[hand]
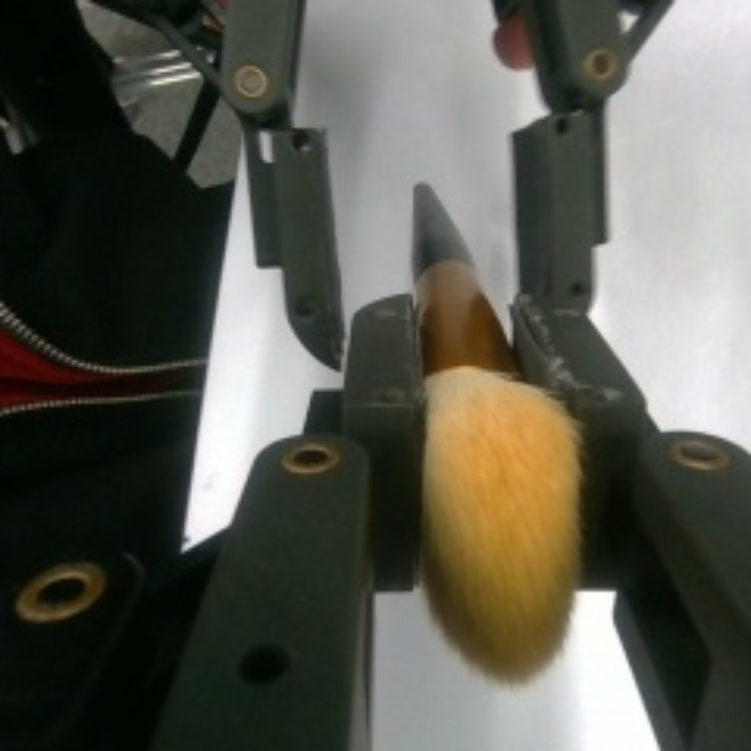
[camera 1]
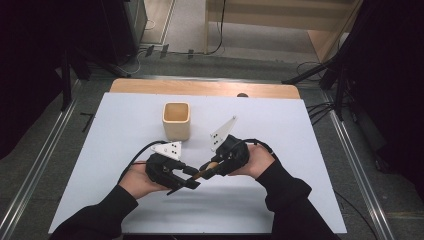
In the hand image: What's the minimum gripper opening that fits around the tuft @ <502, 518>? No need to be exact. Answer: about 18mm
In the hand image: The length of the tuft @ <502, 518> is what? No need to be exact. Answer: about 35mm
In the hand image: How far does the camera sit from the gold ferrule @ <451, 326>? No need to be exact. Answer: about 103mm
